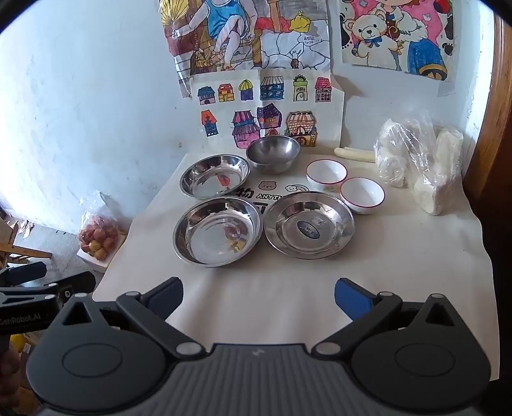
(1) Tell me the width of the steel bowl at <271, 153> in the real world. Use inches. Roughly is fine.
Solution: ~5 in.
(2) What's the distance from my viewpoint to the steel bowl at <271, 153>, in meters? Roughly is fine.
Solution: ~0.55 m.
